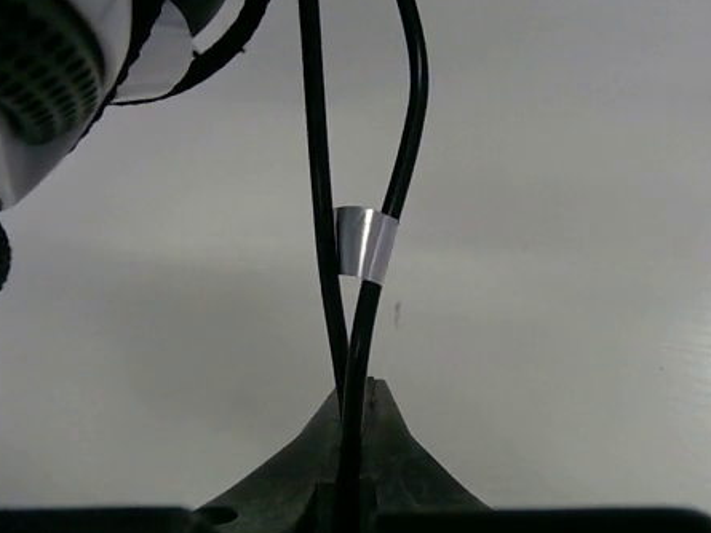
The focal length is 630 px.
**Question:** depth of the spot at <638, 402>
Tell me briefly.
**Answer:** 0.26 metres, roughly.

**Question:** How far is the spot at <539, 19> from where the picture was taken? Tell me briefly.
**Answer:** About 0.37 metres from the camera.

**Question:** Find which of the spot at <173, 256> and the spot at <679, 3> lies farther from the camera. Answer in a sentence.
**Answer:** The spot at <173, 256> is deeper.

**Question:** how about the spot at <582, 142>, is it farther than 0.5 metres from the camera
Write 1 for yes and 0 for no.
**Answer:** 0

